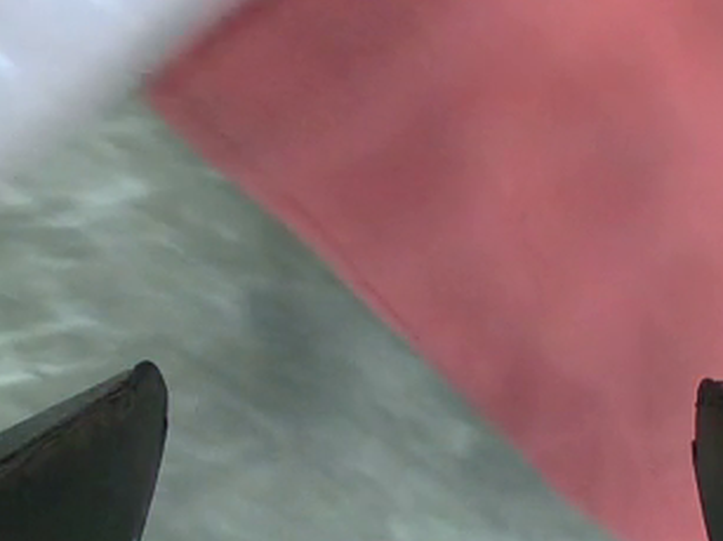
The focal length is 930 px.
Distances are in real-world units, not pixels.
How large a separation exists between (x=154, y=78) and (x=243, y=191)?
2.5 cm

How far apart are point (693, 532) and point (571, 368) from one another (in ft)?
0.200

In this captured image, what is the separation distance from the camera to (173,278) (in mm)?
183

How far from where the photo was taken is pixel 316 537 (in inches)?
8.49

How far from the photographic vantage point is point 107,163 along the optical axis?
171mm

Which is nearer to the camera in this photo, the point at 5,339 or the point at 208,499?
the point at 5,339

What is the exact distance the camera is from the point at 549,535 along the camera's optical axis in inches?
8.49

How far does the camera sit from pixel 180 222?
177 millimetres

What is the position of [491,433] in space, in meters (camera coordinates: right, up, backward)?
(0.029, -0.036, -0.201)

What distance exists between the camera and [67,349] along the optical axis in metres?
0.191

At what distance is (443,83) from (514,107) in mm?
14

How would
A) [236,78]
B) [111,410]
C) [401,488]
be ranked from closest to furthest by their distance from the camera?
[111,410], [236,78], [401,488]

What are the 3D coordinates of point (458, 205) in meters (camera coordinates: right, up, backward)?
(0.019, 0.012, -0.174)

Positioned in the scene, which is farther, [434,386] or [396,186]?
[434,386]

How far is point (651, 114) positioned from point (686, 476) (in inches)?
3.55

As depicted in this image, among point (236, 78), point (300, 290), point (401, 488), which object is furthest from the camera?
point (401, 488)

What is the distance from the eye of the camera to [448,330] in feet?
0.617

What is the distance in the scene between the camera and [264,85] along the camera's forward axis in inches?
6.45

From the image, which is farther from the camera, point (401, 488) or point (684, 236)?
point (401, 488)

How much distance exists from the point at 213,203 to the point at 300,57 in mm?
32

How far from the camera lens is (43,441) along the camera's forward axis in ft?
0.375

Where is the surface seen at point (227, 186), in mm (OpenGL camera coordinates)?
(-24, 15, -173)

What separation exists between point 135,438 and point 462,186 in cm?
7.4
